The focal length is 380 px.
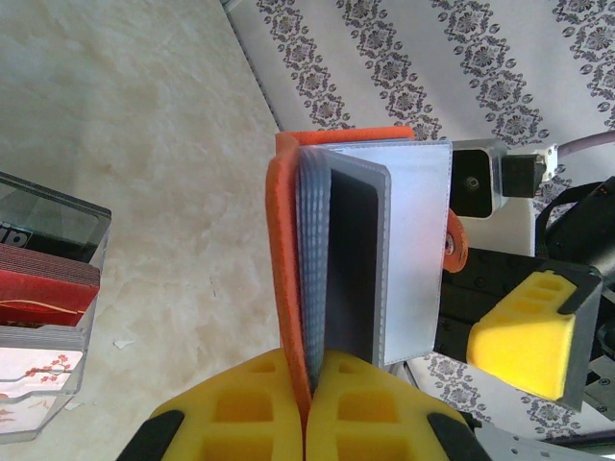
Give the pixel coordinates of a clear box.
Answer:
(42, 307)

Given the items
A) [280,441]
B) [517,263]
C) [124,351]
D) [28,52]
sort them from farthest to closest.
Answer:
[28,52] > [124,351] > [517,263] > [280,441]

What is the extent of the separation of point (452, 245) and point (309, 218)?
0.159 m

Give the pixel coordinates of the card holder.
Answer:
[408,239]

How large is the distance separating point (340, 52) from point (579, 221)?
21.81 inches

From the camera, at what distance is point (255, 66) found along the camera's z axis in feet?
2.477

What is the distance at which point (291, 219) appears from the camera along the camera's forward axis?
2.64 inches

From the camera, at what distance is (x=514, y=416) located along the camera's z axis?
0.673 meters

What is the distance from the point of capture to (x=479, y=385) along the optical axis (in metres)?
0.689

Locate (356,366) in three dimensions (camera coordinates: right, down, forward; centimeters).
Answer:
(1.2, 2.9, 8.2)

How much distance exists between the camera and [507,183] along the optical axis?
20.7 cm

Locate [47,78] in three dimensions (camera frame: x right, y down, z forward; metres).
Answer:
(-0.216, -0.132, 0.318)

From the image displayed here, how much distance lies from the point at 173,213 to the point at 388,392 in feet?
1.134

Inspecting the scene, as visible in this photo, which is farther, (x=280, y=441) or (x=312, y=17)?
(x=312, y=17)

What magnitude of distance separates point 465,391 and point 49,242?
725mm

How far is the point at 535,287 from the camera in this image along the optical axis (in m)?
0.165

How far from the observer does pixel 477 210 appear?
218 millimetres

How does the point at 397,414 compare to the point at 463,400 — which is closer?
the point at 397,414

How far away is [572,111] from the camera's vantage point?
1.828 ft
